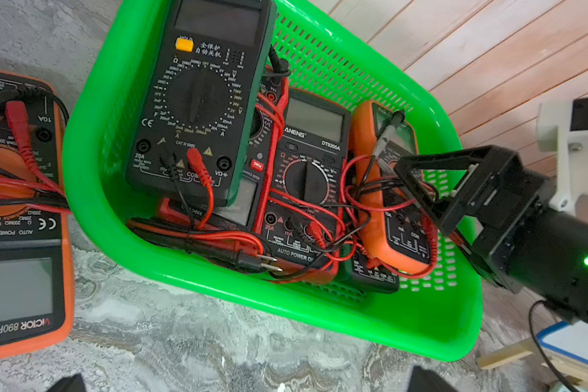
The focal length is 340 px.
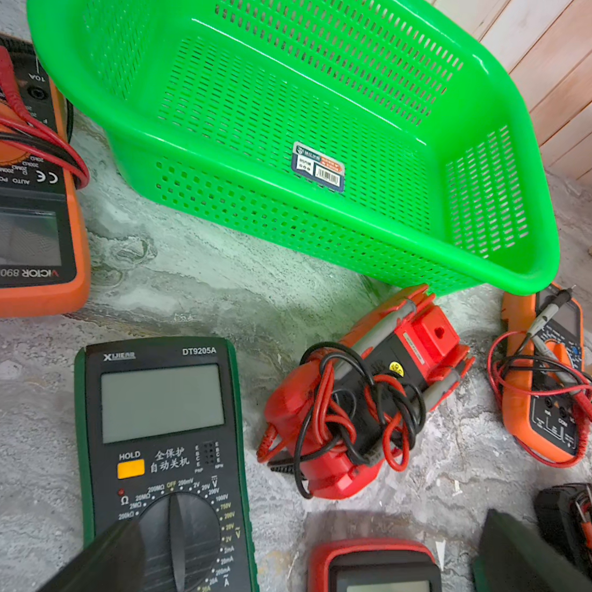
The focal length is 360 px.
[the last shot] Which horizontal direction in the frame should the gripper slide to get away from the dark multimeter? Right
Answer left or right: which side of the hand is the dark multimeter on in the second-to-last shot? Left
